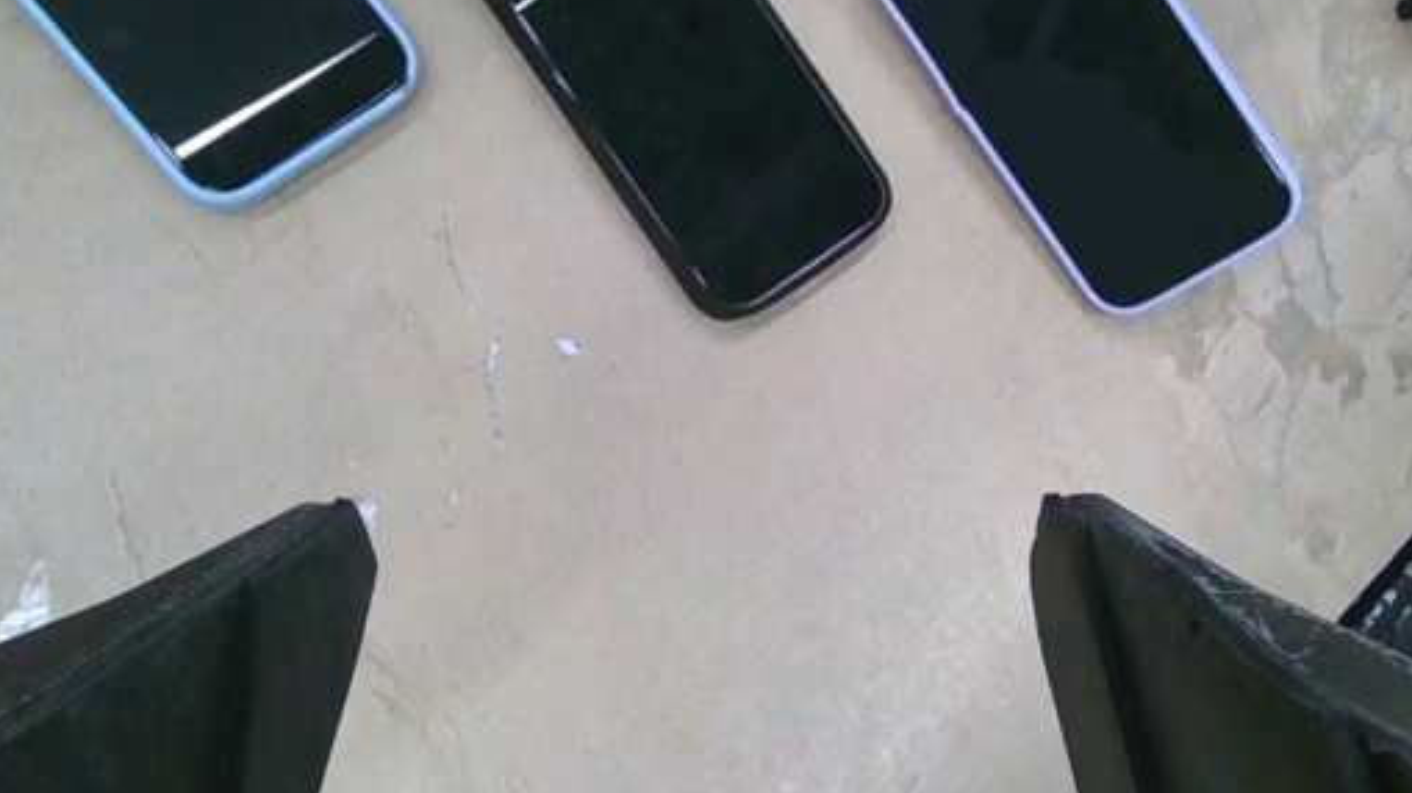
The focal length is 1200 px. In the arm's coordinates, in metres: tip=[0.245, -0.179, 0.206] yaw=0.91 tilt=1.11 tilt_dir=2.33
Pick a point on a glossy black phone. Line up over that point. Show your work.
Glossy black phone: pixel (1105, 109)
Spot straight below the gripper: (528, 581)
Offset right in the image ≈ 0.171 m
Offset up in the image ≈ 0.150 m
Image right, in the arm's axes = (cos(yaw), sin(yaw)) = (cos(0.91), sin(0.91)) = (0.614, 0.790)
Image up, in the arm's axes = (-sin(yaw), cos(yaw)) = (-0.790, 0.614)
Move = offset right × image right + offset up × image up = 0.171 × (0.614, 0.790) + 0.150 × (-0.790, 0.614) = (-0.014, 0.227) m
Target = tip + move = (0.245, -0.179) + (-0.014, 0.227) = (0.231, 0.048) m
Length of the move = √((-0.014)² + 0.227²) = 0.227 m
Lined up to begin with (within 0.02 m)? 0.227 ≥ 0.02, so no
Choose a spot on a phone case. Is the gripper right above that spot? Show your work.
Phone case: pixel (370, 117)
Spot straight below the gripper: (528, 581)
Offset right in the image ≈ -0.053 m
Offset up in the image ≈ 0.125 m
Image right, in the arm's axes = (cos(yaw), sin(yaw)) = (cos(0.91), sin(0.91)) = (0.614, 0.790)
Image up, in the arm's axes = (-sin(yaw), cos(yaw)) = (-0.790, 0.614)
Move = offset right × image right + offset up × image up = -0.053 × (0.614, 0.790) + 0.125 × (-0.790, 0.614) = (-0.131, 0.035) m
Target = tip + move = (0.245, -0.179) + (-0.131, 0.035) = (0.114, -0.144) m
Length of the move = √((-0.131)² + 0.035²) = 0.136 m
Lined up (within 0.02 m)? 0.136 ≥ 0.02, so no
